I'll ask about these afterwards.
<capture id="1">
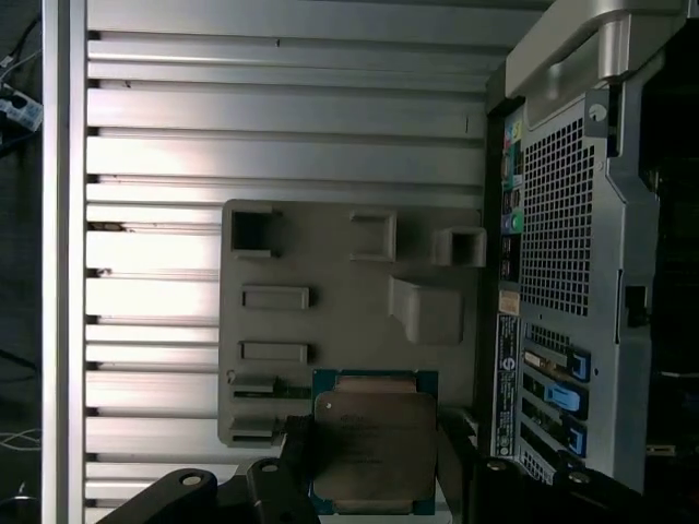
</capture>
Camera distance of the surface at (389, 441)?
roughly 5.7in
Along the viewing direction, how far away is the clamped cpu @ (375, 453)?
roughly 5.7in
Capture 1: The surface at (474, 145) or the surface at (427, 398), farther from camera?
the surface at (474, 145)
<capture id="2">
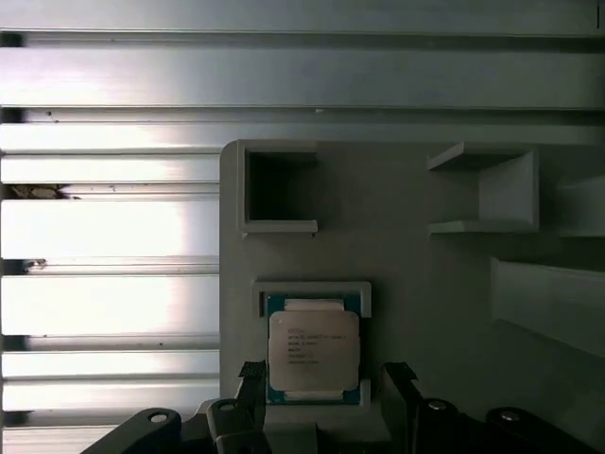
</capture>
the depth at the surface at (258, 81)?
roughly 7.8in
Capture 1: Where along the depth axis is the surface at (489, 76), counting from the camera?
roughly 14.3in
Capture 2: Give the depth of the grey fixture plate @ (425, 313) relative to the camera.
roughly 7.6in
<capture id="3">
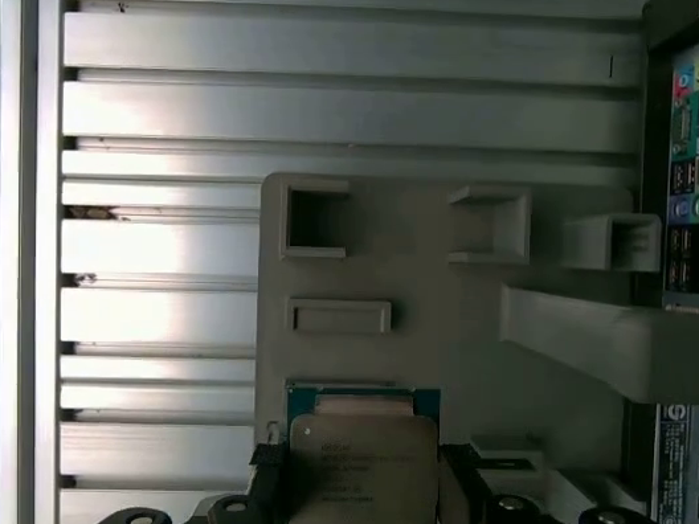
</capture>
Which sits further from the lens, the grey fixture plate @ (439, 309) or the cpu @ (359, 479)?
the grey fixture plate
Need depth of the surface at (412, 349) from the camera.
roughly 12.0in
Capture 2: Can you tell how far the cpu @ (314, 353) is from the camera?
roughly 7.0in
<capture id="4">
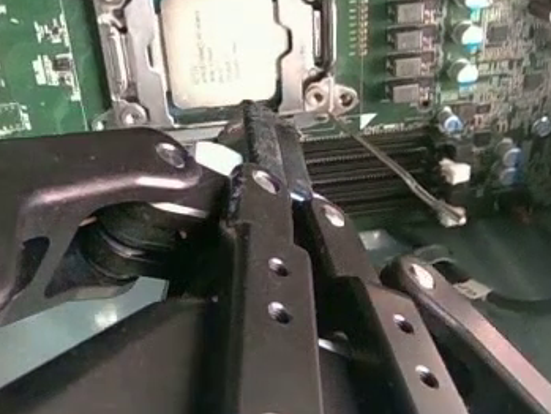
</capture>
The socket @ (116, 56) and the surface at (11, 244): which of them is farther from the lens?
the socket @ (116, 56)
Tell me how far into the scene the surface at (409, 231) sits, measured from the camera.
roughly 11.2in
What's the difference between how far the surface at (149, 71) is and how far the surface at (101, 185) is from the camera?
roughly 5.0in
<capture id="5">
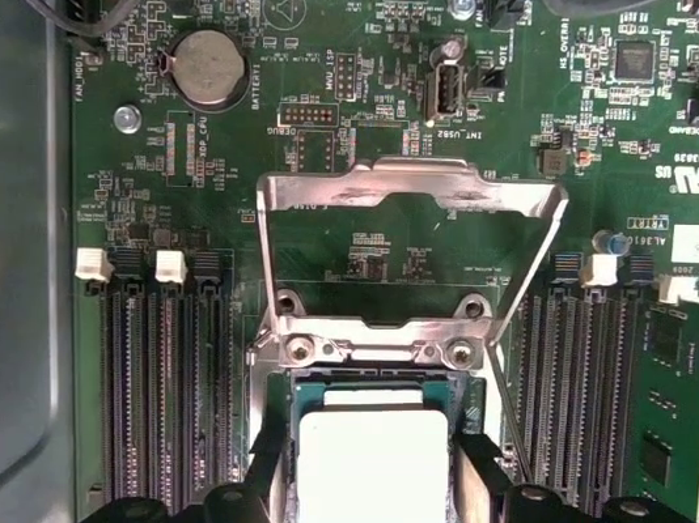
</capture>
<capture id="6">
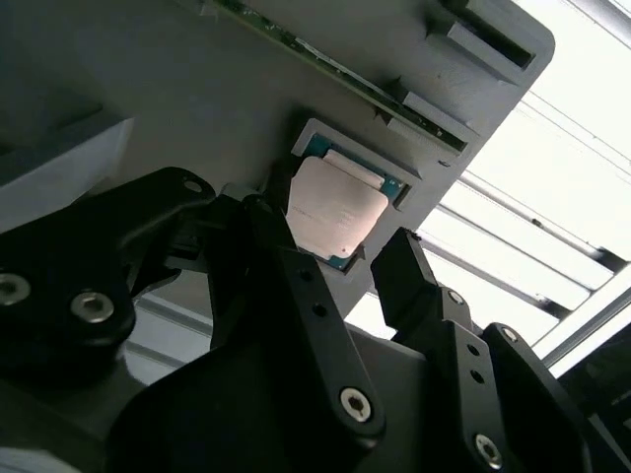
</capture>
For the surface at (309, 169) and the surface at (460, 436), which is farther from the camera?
the surface at (309, 169)
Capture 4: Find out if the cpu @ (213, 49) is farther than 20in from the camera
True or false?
false
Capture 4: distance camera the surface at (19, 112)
roughly 9.1in
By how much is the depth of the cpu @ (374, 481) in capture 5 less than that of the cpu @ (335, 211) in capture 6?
1.1in
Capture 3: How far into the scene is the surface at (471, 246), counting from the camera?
roughly 12.0in
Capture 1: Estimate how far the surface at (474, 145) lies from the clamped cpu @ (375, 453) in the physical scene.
roughly 11.6in
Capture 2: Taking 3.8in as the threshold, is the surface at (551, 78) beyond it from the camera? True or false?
true
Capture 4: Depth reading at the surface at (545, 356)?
roughly 8.9in
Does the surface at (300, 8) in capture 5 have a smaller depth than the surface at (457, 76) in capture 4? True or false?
true
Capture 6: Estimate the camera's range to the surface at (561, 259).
roughly 8.3in
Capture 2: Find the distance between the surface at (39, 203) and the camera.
roughly 7.7in
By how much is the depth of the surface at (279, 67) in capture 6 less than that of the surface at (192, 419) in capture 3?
5.7in
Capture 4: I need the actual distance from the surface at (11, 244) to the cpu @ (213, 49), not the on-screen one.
roughly 6.3in
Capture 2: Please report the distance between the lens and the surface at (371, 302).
roughly 7.6in
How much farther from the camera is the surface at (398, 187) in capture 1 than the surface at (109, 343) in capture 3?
2.6in
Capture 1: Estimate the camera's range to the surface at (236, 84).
roughly 14.2in
